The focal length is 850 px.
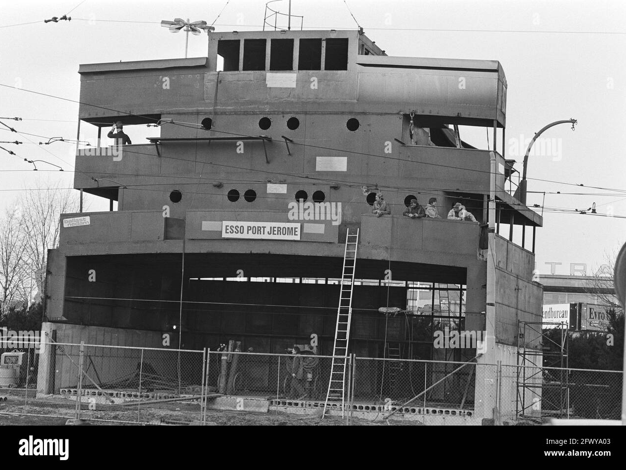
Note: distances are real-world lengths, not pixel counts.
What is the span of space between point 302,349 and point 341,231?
28.2 ft

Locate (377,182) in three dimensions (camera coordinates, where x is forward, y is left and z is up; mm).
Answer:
(33089, -2510, 2022)

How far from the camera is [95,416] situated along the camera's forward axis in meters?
25.0

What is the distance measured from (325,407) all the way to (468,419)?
18.5 feet

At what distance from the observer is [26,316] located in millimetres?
48690

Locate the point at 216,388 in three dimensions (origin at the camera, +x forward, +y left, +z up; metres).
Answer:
(35.51, 4.01, -6.40)

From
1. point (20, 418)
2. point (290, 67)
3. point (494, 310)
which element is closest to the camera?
point (20, 418)

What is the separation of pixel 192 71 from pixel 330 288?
11.5 m

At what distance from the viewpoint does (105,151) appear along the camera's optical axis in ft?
117

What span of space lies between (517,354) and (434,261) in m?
5.34

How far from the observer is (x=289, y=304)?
39346mm

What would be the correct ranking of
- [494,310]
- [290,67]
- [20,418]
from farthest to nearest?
1. [290,67]
2. [494,310]
3. [20,418]

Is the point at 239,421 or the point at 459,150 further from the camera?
the point at 459,150

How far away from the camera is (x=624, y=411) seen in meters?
10.8

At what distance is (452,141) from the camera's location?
4174cm

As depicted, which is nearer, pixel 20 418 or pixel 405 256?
pixel 20 418

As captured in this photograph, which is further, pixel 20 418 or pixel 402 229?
pixel 402 229

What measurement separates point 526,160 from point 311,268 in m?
10.6

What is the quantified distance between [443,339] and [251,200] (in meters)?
10.0

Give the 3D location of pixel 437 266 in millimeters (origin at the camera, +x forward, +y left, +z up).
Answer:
(31772, -4637, -1168)

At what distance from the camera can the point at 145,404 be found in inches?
1140

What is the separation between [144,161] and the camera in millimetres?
35233

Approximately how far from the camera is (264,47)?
34.9 m
